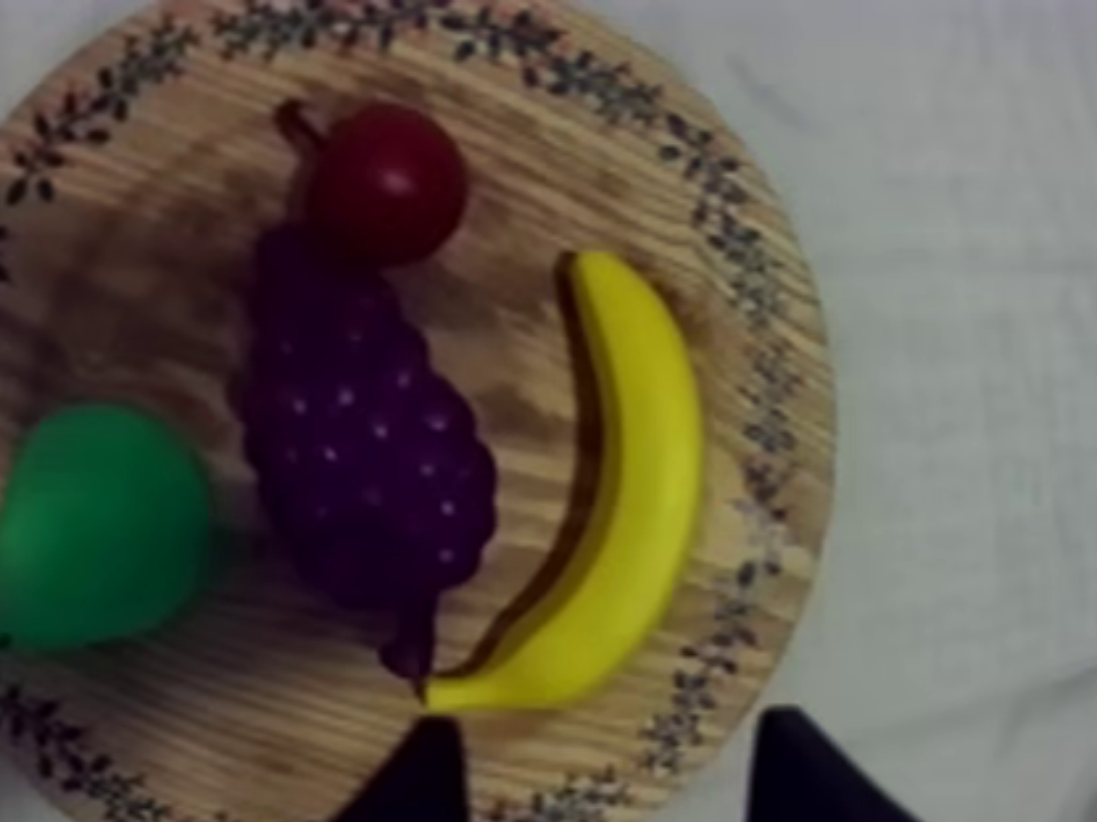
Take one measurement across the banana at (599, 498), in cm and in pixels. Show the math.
Real size ≈ 13.5 cm
Edge pixels: (529, 707), (665, 305)
Size in the image = √((665 - 529)² + (707 - 305)²) = 424 px
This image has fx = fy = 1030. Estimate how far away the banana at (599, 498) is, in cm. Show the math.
Depth = focal length × real size / size in the image = 1030 × 13.5 / 424 = 32.8 cm
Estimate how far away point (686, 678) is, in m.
0.353
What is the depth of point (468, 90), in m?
0.319
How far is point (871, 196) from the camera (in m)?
0.366
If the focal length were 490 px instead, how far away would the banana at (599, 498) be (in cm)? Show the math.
Depth = focal length × real size / size in the image = 490 × 13.5 / 424 = 15.6 cm
